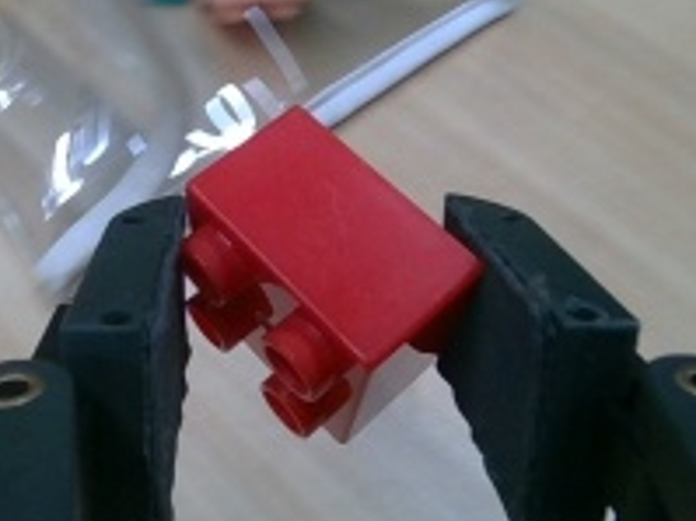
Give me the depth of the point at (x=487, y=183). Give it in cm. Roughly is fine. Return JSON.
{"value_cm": 24}

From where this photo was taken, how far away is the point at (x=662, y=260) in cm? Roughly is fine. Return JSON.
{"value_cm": 23}

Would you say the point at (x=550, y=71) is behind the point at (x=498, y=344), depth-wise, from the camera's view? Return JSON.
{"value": true}

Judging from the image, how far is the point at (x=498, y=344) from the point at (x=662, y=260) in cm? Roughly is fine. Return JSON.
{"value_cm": 17}

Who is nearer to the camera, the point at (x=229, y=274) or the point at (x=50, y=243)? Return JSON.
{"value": "point at (x=229, y=274)"}

